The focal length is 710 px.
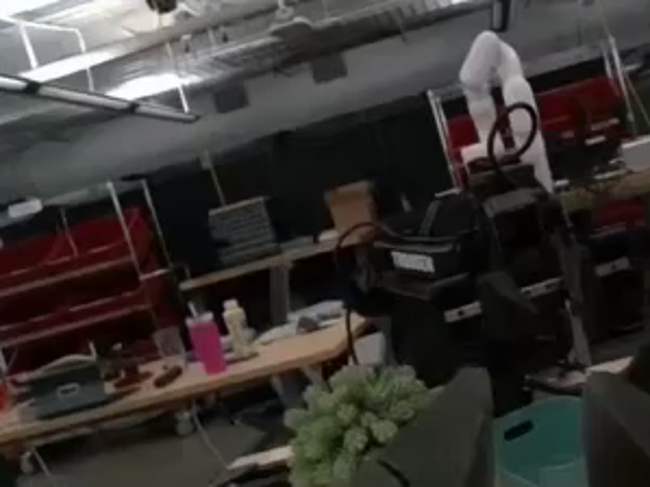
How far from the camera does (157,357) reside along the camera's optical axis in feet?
8.769

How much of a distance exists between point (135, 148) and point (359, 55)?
164.9cm

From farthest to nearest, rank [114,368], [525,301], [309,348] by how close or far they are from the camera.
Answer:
[114,368] > [309,348] > [525,301]

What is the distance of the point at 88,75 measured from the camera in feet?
16.780

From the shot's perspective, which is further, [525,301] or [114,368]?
[114,368]

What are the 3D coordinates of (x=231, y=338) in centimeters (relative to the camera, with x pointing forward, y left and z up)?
(241.9, 29.3, -31.5)

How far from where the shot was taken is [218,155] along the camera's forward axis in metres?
5.115

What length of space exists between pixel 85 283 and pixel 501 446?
15.003 feet

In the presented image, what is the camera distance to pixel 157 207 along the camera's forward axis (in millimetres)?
5145

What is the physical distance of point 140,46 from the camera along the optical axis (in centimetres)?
488.0

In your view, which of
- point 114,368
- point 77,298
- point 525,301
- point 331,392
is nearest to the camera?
point 525,301

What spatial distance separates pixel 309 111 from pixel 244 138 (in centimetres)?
47.9

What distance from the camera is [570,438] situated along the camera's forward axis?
2.014 feet

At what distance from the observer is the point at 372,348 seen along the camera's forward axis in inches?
86.26

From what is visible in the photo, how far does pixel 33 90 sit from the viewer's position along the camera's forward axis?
491.1 centimetres

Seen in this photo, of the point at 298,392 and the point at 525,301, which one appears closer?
the point at 525,301

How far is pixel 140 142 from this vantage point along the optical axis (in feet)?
16.962

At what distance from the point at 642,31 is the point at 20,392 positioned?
4352 millimetres

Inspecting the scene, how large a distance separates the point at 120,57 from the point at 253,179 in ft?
3.688

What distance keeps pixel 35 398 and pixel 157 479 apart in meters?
1.267

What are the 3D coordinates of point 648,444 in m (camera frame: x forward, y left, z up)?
(0.072, -0.036, -0.023)

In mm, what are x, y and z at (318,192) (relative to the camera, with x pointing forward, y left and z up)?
(5004, 20, 346)

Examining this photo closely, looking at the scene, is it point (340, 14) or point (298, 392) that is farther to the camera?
point (340, 14)
